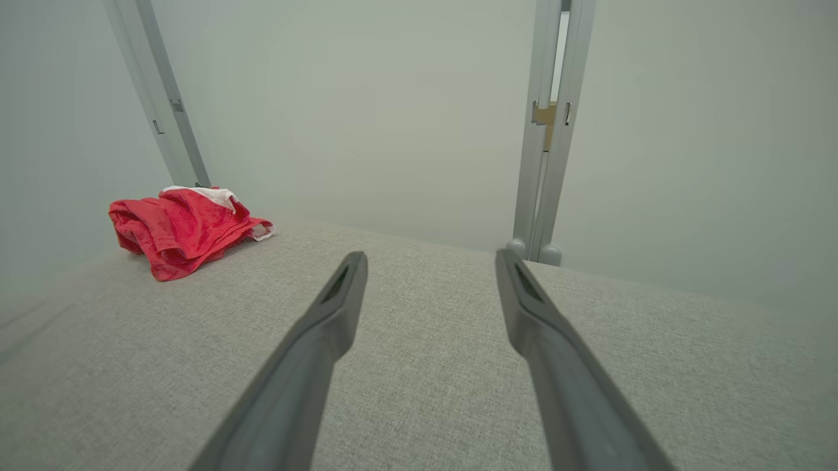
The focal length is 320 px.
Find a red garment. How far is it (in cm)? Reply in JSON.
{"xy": [181, 227], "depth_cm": 37.3}
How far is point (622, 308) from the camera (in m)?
0.28
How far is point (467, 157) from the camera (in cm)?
62.6
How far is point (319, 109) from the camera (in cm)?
72.7
